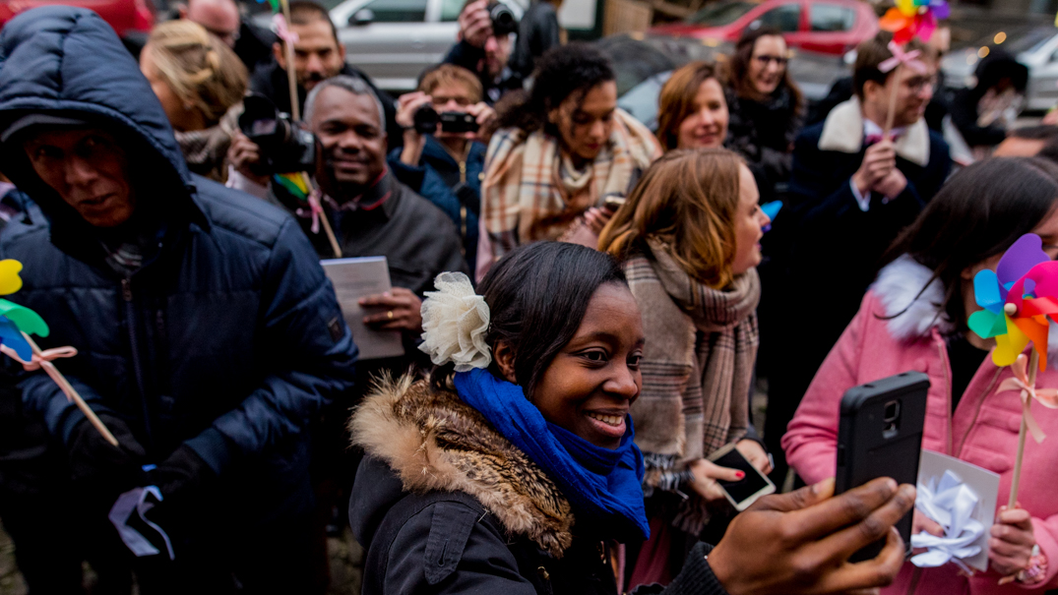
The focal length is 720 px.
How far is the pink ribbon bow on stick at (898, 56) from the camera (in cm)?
324.4
